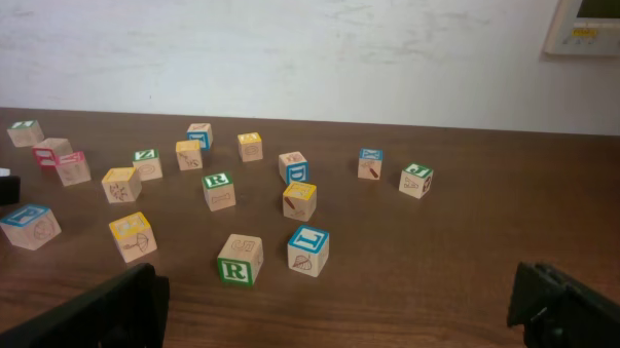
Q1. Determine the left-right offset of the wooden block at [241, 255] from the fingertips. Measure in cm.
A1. left 7.1 centimetres

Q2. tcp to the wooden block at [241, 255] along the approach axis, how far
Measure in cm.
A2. 15.6 centimetres

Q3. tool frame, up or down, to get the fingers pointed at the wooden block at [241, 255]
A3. down

